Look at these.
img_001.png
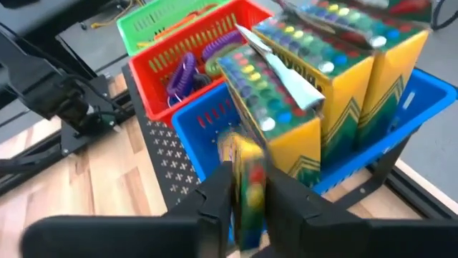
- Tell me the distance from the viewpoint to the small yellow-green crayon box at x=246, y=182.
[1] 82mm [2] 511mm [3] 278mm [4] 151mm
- 1
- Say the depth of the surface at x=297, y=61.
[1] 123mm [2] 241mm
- 1
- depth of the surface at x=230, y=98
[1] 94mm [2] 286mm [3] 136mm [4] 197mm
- 4
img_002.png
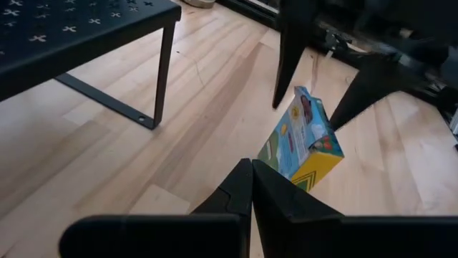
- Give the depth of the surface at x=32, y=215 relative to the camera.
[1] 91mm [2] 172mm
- 2
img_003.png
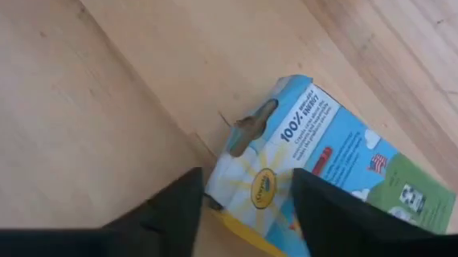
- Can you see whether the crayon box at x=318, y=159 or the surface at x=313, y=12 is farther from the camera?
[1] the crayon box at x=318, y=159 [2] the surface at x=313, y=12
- 2
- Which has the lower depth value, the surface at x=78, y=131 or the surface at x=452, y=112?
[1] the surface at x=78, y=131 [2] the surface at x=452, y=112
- 1
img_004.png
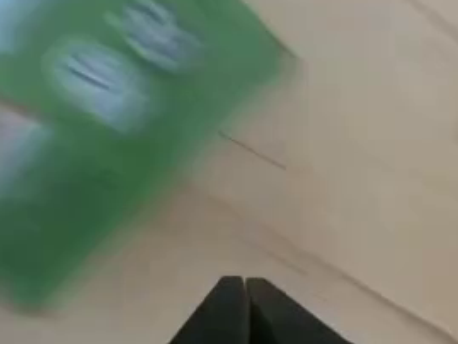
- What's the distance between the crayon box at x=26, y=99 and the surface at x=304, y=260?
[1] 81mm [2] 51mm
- 1
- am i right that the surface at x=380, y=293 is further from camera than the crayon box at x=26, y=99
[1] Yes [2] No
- 1
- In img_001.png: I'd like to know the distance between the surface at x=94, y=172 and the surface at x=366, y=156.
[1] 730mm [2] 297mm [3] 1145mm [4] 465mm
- 4
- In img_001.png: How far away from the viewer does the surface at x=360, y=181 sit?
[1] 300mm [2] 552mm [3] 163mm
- 1
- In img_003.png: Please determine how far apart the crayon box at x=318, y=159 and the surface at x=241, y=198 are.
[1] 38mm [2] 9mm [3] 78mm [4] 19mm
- 1
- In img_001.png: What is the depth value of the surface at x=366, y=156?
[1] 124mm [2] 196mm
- 1
